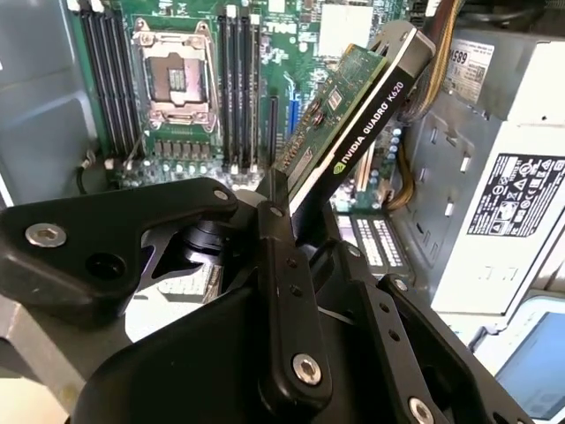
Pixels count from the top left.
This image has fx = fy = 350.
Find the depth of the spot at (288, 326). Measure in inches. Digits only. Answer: 2.8
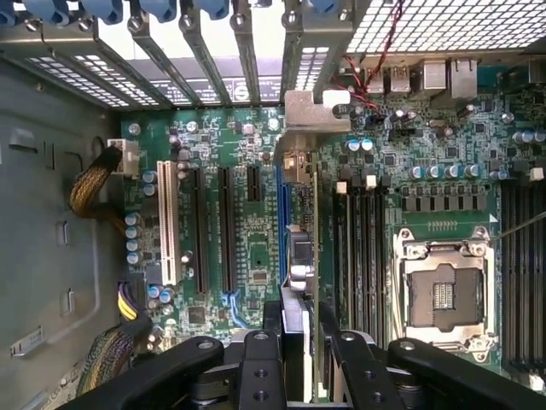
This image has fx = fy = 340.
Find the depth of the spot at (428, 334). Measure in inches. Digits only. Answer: 9.6
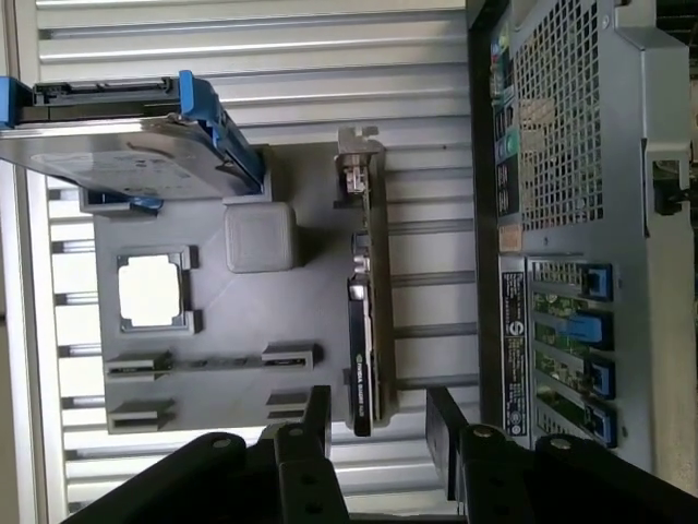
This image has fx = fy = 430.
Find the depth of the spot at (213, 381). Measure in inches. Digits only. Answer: 12.6
